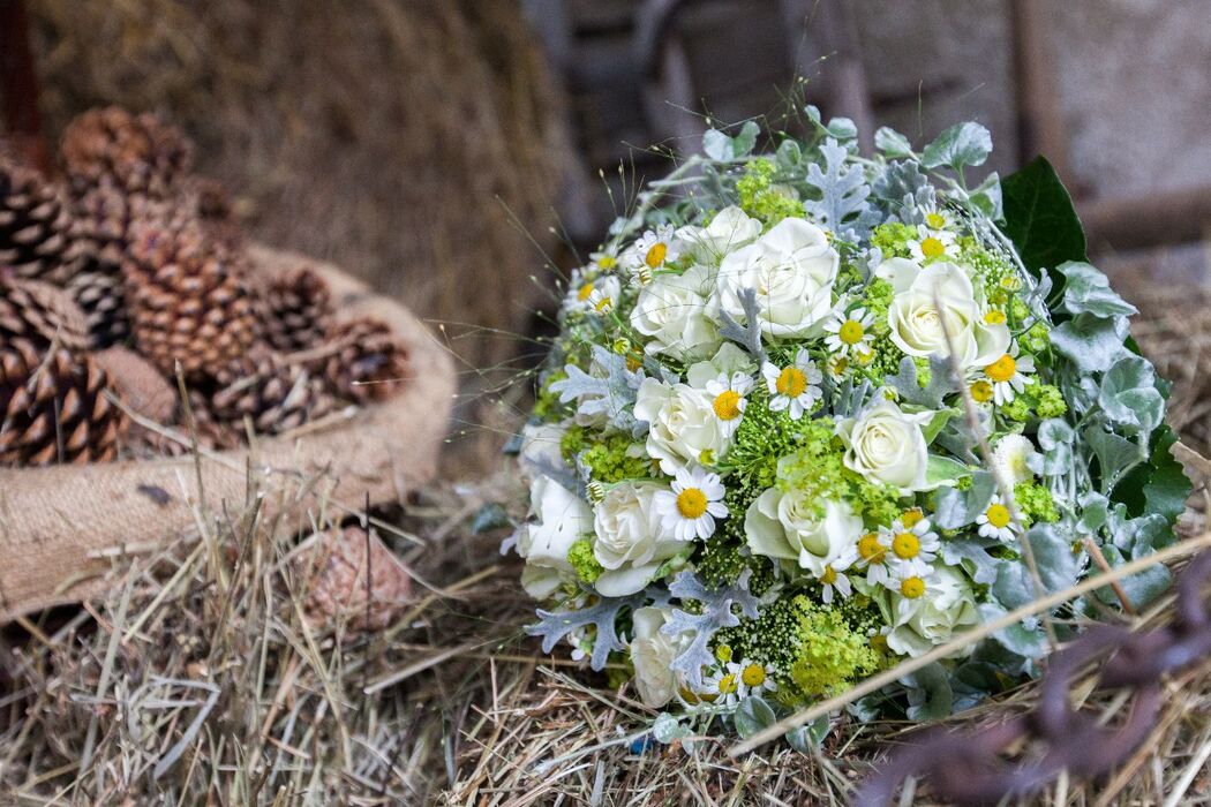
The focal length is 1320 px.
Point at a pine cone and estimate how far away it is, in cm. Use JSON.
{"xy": [189, 300], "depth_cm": 72.7}
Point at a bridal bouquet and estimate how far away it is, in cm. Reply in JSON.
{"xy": [834, 432], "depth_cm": 49.5}
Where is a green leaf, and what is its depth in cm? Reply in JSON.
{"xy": [1042, 218], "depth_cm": 56.6}
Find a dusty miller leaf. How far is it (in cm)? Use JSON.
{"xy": [585, 619], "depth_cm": 53.8}
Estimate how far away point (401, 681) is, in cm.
64.2
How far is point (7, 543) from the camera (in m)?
0.597
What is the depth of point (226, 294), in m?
0.734
